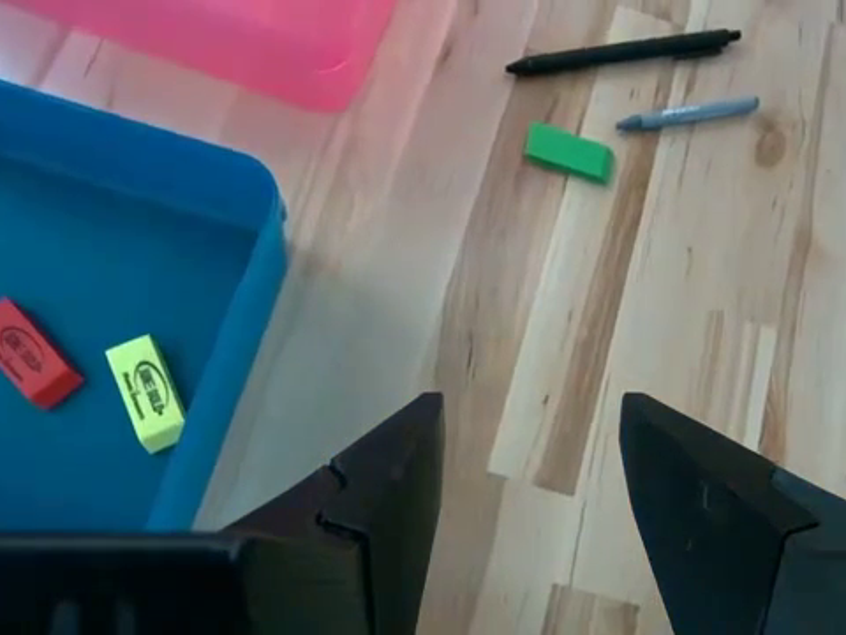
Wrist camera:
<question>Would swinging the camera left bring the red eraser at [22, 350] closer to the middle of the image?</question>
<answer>Yes</answer>
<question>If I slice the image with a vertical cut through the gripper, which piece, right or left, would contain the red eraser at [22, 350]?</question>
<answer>Left</answer>
